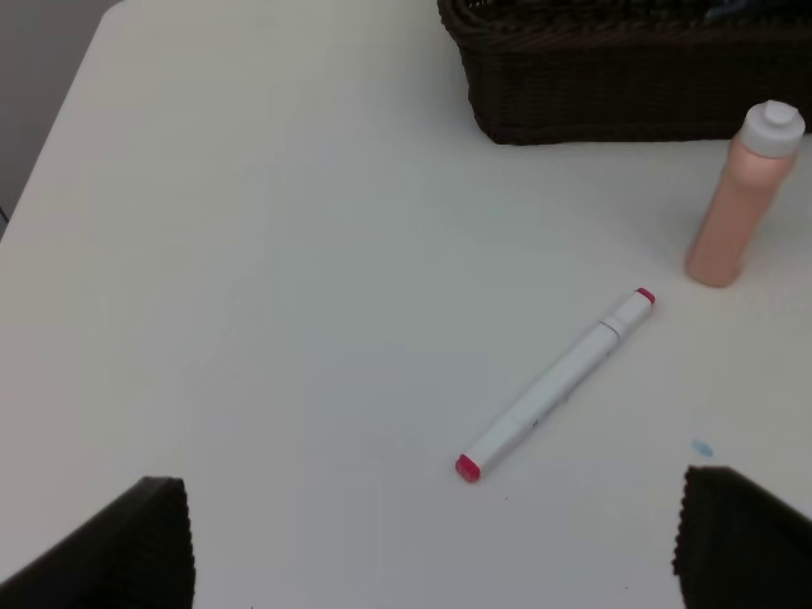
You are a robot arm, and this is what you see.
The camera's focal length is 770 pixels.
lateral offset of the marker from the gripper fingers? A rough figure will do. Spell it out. eight centimetres to the right
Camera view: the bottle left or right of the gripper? right
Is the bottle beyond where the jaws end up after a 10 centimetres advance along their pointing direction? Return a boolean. true
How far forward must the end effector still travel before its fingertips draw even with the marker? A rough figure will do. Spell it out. twenty-seven centimetres
